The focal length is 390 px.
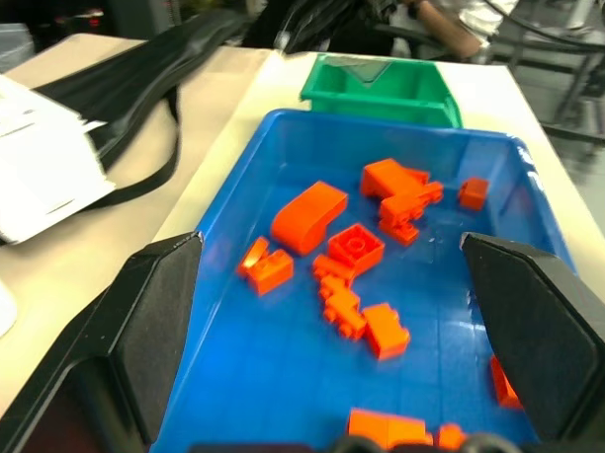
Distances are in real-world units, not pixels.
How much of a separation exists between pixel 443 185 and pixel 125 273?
34.9 cm

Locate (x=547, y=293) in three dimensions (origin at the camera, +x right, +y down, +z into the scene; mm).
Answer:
(43, 12, 69)

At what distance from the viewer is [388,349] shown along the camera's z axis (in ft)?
0.769

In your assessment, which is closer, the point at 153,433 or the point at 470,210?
the point at 153,433

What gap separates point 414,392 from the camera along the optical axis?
225 millimetres

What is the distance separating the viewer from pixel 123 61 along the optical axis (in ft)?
1.741

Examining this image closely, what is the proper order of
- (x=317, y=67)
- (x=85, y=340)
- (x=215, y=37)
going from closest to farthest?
(x=85, y=340) < (x=317, y=67) < (x=215, y=37)

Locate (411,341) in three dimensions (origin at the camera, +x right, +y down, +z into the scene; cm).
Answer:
(6.9, 7.4, 25.0)

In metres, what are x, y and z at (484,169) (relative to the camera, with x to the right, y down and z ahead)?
(0.168, -0.053, 0.362)

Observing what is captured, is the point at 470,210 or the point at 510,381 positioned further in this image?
the point at 470,210

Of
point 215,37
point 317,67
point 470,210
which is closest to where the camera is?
point 470,210

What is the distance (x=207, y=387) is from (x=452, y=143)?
11.28 inches

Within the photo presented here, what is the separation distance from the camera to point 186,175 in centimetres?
38.5

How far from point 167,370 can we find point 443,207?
0.319 meters

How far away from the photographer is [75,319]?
0.065 m

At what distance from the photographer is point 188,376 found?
228 millimetres

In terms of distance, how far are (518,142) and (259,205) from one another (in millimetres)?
232

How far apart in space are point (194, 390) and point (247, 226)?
0.433 feet

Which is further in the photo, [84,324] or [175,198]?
[175,198]

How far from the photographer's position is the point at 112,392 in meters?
0.061

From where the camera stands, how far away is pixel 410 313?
26.6cm

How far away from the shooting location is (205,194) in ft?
1.191

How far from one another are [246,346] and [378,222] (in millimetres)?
155
